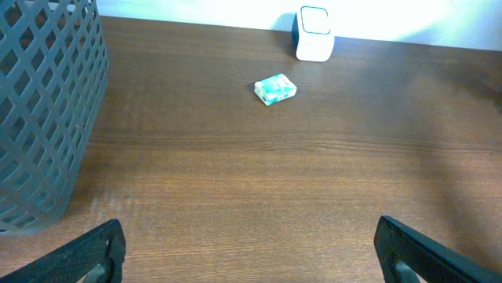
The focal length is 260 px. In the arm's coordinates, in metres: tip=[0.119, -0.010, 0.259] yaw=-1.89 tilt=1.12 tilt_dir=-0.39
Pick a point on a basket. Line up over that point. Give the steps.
Basket: at (52, 49)
Spot straight below the gripper: below the picture
Offset right in the picture: about -0.208 m
Offset up in the picture: about 0.217 m
Picture right, in the arm's axes = (cos(yaw), sin(yaw)) = (cos(-1.89), sin(-1.89)) = (-0.314, -0.949)
Picture up, in the arm's axes = (-sin(yaw), cos(yaw)) = (0.949, -0.314)
Move = offset right * picture right + offset up * picture up = -0.208 * (-0.314, -0.949) + 0.217 * (0.949, -0.314) = (0.271, 0.129) m
New position = tip + move = (0.119, -0.010) + (0.271, 0.129) = (0.390, 0.119) m
Distance to move = sqrt(0.271^2 + 0.129^2) = 0.300 m
Already lined up (within 0.02 m)? 0.300 >= 0.02, so no
